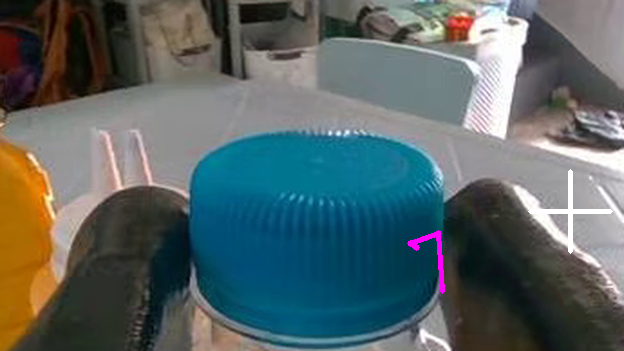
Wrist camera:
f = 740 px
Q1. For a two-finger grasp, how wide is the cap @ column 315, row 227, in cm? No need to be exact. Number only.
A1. 3

